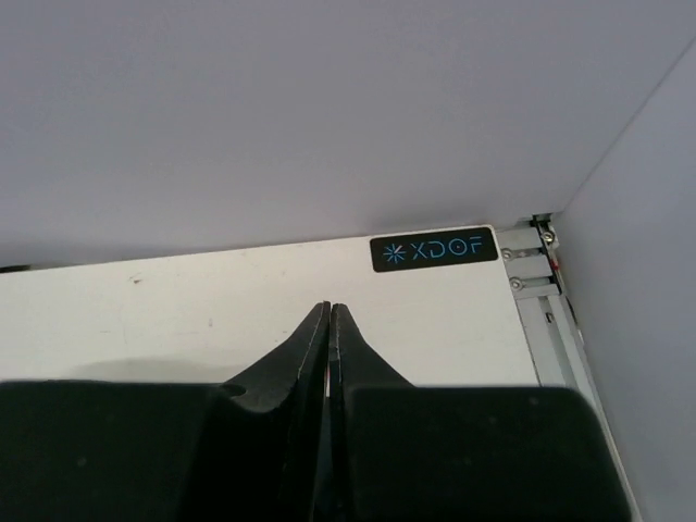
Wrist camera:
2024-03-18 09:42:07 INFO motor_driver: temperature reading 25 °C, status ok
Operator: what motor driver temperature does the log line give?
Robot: 25 °c
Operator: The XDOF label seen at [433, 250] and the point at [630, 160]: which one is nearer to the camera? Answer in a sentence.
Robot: The point at [630, 160] sits closer.
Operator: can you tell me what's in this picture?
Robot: a black gripper is held over a mostly bare white tabletop with a small dark label on it, with plain pale walls behind and to the right.
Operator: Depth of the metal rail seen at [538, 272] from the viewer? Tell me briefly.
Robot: 0.380 m from the camera.
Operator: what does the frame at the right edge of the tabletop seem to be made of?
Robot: metal, probably aluminum
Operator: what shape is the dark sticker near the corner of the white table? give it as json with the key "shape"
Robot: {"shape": "rounded rectangle"}
